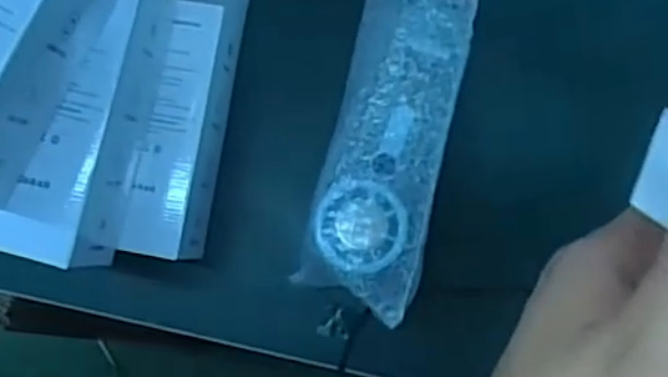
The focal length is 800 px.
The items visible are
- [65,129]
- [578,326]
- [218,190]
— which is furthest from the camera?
[218,190]

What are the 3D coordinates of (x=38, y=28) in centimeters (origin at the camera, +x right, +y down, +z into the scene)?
(-13.9, -7.5, 36.9)

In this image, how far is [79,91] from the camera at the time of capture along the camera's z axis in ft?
1.409

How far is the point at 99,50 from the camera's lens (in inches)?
16.98

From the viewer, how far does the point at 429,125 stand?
492 millimetres

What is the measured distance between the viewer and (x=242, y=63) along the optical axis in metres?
0.577

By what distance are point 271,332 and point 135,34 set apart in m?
0.253

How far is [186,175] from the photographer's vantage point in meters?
0.500

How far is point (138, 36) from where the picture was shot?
17.62 inches

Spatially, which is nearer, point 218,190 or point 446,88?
point 446,88

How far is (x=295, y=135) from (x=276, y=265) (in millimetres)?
99

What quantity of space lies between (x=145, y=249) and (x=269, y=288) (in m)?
0.130

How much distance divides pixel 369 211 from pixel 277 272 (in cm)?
13.6

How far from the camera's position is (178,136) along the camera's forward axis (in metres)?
0.499

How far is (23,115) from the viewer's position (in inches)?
15.53

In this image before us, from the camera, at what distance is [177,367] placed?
1235mm

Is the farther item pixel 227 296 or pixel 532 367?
pixel 227 296

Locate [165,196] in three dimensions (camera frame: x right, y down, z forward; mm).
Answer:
(-106, 5, 498)

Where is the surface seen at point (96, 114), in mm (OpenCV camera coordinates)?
(-131, -41, 434)

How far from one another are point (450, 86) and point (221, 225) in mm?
199

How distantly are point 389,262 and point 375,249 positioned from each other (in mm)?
12

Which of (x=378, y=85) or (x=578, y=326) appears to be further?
(x=378, y=85)

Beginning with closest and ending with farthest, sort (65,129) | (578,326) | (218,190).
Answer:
1. (578,326)
2. (65,129)
3. (218,190)
